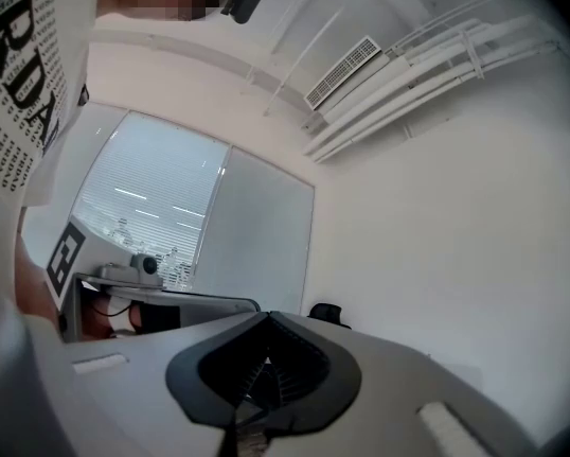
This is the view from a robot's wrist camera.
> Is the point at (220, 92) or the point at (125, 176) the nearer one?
point at (125, 176)
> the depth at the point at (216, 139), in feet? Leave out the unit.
4.6
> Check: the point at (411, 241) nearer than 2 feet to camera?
Nope.
